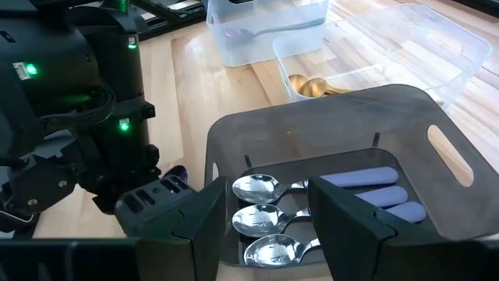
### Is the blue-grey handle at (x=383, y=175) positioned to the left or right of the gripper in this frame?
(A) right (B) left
A

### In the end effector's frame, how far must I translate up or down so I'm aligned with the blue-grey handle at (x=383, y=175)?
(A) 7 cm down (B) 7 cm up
A

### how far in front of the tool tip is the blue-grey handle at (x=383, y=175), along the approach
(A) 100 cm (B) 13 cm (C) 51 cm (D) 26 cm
B

